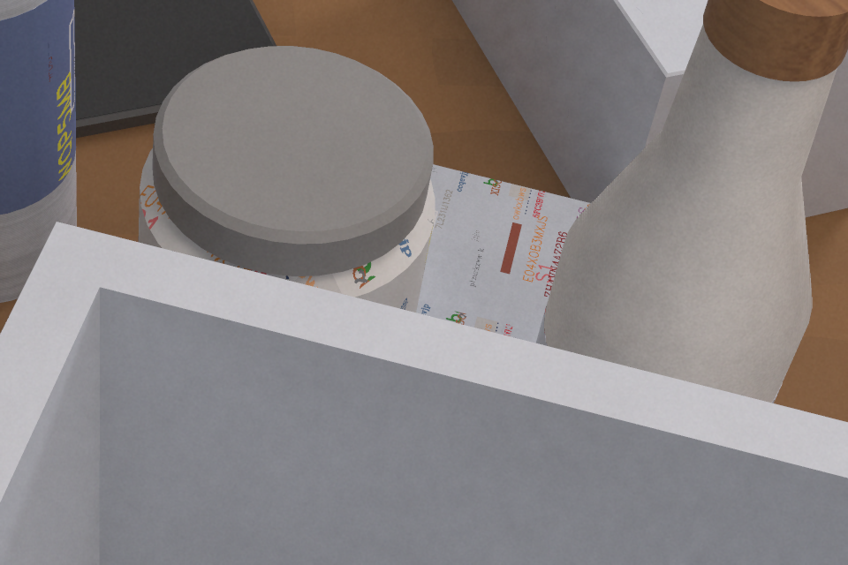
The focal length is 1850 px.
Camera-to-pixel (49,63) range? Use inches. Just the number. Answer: 20.5
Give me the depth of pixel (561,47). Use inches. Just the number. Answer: 24.6
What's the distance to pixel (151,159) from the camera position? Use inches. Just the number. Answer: 17.7
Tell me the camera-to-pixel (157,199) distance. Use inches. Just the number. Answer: 17.3
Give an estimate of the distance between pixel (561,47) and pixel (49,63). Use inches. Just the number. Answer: 7.3
